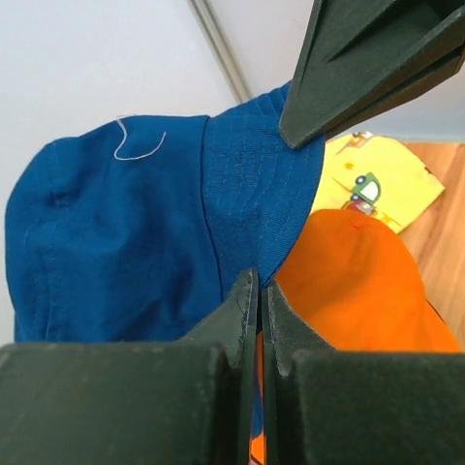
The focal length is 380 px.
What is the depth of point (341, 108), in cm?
15.0
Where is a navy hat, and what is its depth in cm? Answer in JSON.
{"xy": [137, 218], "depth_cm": 16.7}
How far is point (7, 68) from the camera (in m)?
0.501
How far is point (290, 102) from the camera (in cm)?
15.7
